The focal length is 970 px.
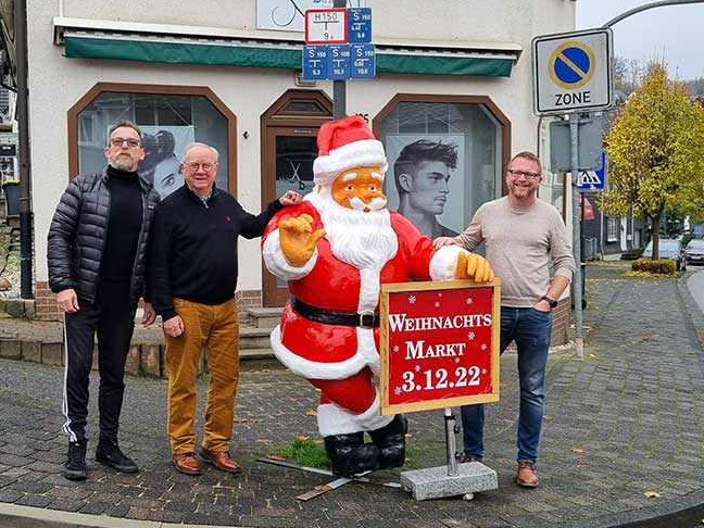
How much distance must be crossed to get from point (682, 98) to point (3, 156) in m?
25.4

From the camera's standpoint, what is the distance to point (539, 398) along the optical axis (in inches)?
237

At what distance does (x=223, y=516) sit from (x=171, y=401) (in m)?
0.98

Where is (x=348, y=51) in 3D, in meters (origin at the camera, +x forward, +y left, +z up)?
(8.38, 0.03, 1.85)

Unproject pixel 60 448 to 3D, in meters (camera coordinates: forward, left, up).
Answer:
(6.11, 1.85, -1.17)

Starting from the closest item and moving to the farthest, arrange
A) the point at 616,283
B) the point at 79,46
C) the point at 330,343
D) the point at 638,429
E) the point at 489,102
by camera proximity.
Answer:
the point at 330,343 → the point at 638,429 → the point at 79,46 → the point at 489,102 → the point at 616,283

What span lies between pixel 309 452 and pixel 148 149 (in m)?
5.88

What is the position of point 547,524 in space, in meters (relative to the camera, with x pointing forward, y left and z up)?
(5.24, -1.05, -1.41)

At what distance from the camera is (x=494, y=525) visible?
520 cm

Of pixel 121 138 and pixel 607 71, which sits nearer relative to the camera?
pixel 121 138

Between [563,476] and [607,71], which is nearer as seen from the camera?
[563,476]

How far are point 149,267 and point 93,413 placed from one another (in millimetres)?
2071

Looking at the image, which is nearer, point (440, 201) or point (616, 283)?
point (440, 201)

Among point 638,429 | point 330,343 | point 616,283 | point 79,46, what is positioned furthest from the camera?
point 616,283

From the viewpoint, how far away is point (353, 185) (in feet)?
18.4

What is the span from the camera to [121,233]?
5.55 metres

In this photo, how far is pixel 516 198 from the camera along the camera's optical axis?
604 cm

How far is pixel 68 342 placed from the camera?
5.61m

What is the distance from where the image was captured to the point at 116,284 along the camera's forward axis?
18.4ft

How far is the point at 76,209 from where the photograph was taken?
5453mm

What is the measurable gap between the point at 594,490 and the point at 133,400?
3923 millimetres

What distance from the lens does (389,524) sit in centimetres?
511

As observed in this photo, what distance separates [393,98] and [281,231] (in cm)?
688
